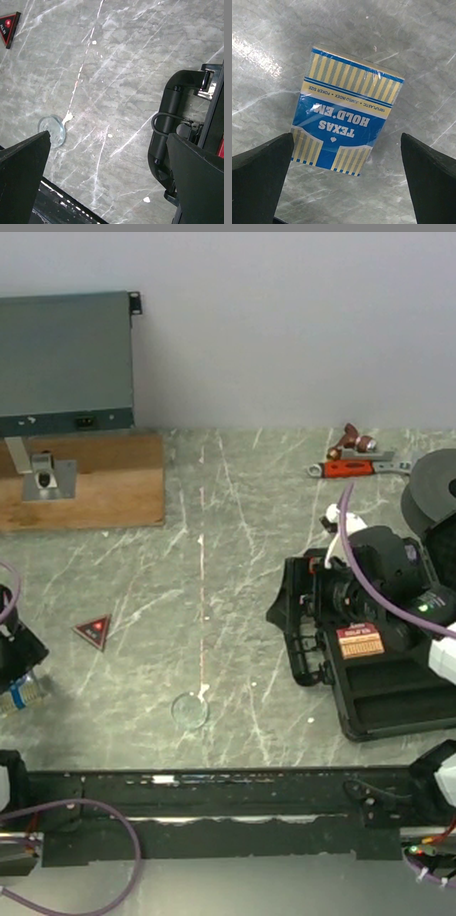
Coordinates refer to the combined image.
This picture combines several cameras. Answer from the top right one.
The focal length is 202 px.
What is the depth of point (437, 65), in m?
0.159
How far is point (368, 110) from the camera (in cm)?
14.8
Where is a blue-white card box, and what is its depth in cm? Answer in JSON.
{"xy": [348, 124], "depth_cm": 15.0}
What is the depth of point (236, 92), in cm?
15.4
